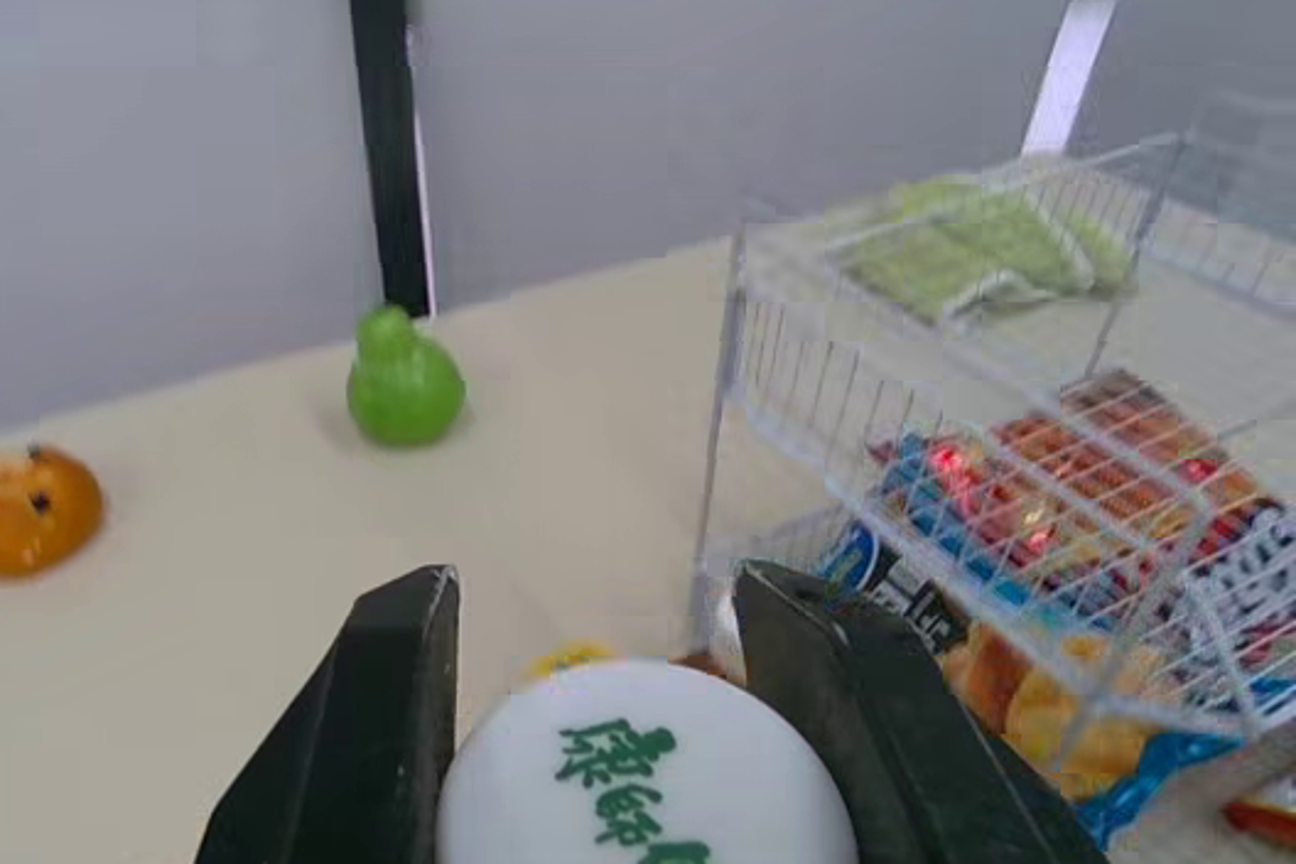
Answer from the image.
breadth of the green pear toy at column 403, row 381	3.0 inches
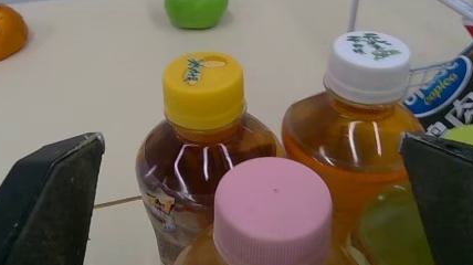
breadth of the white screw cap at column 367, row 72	1.2 inches
